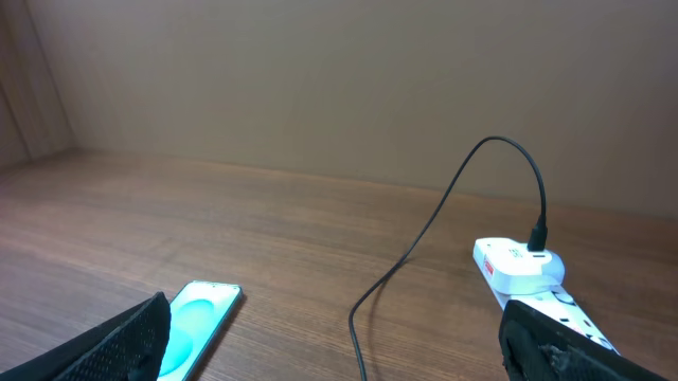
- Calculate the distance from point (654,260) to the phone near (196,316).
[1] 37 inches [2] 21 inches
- 2
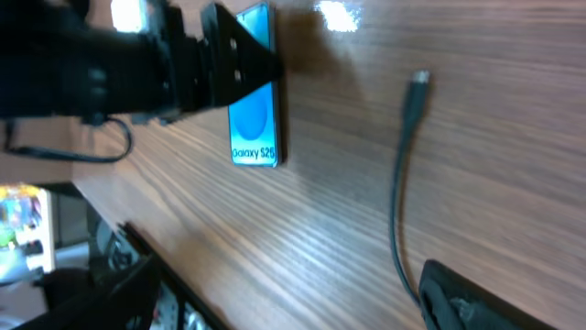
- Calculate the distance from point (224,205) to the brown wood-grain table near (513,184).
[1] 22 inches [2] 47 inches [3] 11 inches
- 3
